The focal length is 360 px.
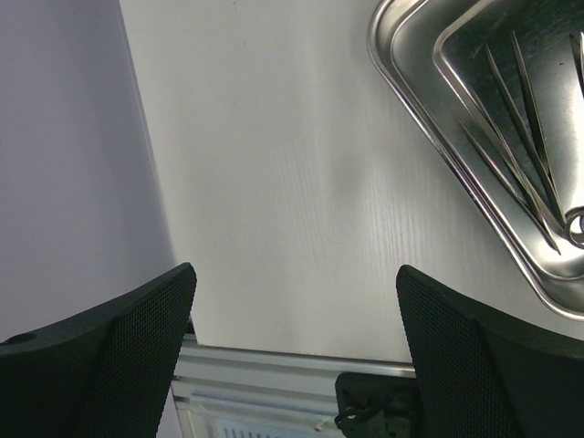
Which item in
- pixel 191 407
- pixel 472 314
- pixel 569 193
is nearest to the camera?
pixel 472 314

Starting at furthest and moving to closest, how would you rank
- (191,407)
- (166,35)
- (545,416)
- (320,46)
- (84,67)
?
(191,407), (84,67), (166,35), (320,46), (545,416)

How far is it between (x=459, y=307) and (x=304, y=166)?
22.0 centimetres

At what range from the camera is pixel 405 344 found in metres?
0.311

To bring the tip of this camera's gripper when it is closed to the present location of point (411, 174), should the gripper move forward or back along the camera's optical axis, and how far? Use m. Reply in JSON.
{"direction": "forward", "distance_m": 0.123}

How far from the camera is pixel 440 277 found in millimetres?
285

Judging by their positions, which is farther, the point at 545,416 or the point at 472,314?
the point at 472,314

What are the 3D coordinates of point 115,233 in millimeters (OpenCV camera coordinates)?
(-190, 12, 369)

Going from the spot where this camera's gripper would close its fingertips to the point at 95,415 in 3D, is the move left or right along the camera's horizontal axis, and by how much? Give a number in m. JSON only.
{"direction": "left", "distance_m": 0.043}

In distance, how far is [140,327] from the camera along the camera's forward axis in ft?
0.321

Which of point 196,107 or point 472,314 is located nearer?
point 472,314

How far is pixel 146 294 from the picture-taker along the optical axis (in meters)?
0.106

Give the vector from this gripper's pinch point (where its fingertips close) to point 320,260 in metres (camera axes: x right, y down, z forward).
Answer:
(0.021, 0.014, 0.170)

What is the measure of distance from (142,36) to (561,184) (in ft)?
1.192

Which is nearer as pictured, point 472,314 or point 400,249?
point 472,314

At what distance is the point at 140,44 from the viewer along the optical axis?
32.7 cm

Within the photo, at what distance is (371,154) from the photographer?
279mm

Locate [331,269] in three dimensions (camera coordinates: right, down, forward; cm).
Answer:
(3.0, 4.3, 31.7)

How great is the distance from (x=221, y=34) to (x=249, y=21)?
0.028 metres

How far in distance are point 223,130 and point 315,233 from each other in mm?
124

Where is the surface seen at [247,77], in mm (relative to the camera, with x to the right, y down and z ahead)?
(-42, -122, 299)

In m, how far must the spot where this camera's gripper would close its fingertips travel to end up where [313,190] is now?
0.162

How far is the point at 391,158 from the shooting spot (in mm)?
275

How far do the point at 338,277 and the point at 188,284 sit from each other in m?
0.196

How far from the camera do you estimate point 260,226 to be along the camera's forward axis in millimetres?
332

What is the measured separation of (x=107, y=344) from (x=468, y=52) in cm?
26.5

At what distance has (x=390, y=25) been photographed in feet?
0.781
